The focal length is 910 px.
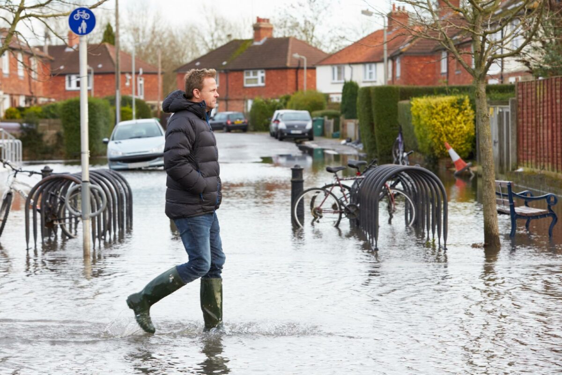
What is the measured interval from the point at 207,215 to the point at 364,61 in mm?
74021

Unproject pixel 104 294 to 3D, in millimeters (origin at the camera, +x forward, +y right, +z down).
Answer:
(8297, -1599, 971)

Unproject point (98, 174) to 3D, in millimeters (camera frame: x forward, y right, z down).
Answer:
(12703, -2533, -179)

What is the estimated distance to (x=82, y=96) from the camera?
33.9ft

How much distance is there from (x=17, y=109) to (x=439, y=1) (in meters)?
35.9

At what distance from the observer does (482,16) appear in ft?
36.0

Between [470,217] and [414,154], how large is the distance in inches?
613

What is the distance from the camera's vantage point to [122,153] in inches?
1041

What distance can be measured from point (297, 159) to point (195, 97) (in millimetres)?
26554

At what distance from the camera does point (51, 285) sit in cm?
879

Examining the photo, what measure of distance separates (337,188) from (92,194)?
609 cm

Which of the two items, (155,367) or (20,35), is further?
(20,35)

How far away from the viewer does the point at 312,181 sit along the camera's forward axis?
71.3 ft

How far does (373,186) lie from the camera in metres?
11.5

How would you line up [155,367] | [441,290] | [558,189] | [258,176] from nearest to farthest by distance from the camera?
[155,367] < [441,290] < [558,189] < [258,176]

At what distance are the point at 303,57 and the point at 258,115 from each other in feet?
25.1

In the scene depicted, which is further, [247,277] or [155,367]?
[247,277]

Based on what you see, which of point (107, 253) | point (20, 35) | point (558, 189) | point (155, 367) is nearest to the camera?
point (155, 367)

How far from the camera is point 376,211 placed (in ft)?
36.1

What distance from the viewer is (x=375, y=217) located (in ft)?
36.1

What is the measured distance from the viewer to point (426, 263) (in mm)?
9977

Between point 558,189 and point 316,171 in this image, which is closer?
point 558,189

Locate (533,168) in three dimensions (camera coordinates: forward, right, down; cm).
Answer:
(1972, 544, -40)
